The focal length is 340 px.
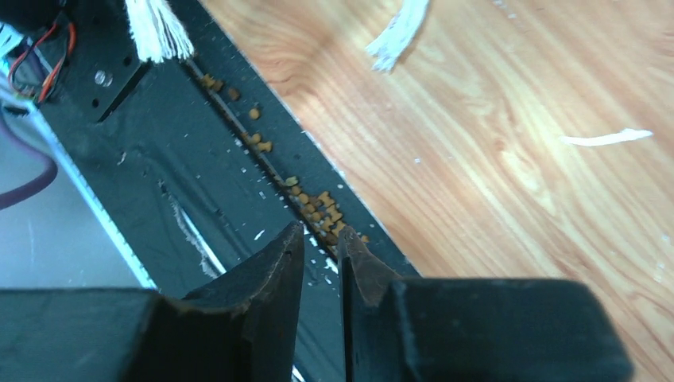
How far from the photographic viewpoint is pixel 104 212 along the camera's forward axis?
252 millimetres

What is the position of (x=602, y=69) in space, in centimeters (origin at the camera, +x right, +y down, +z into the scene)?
(12.5, -5.5, 15.6)

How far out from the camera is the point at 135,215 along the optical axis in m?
0.241

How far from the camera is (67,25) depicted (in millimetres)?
242

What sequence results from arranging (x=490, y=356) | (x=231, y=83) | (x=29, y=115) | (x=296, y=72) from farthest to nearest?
1. (x=29, y=115)
2. (x=231, y=83)
3. (x=296, y=72)
4. (x=490, y=356)

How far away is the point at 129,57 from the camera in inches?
9.07

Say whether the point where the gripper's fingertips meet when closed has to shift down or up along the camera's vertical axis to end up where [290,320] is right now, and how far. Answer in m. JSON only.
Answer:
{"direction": "down", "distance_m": 0.026}

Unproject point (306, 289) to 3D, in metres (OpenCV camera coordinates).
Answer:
(-0.017, 0.061, 0.208)

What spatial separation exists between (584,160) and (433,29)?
98 millimetres

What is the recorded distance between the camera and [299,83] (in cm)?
20.1

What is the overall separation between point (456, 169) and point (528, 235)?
4.8cm

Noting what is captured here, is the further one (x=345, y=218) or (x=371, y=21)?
(x=345, y=218)

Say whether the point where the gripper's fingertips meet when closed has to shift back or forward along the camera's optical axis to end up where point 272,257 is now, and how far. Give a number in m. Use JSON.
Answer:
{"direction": "back", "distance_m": 0.047}

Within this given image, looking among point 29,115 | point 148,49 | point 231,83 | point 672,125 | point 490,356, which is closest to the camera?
point 490,356

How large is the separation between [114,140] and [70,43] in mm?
78

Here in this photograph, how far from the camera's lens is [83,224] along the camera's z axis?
260mm

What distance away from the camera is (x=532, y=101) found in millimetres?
166

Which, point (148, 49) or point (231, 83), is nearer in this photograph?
point (148, 49)

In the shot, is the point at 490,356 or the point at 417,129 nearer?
the point at 490,356

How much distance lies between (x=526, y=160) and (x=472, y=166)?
1.00 inches

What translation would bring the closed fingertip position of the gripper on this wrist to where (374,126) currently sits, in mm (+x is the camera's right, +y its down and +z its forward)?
(29, -52, 41)

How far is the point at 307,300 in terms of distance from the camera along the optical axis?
0.682 ft

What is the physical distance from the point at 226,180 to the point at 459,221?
14.3 centimetres

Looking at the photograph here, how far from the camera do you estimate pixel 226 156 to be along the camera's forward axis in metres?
0.219

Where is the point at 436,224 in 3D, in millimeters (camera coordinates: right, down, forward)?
(55, 19, 183)

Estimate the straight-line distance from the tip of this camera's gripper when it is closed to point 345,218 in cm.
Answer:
7.1

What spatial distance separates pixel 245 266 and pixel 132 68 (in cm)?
20.3
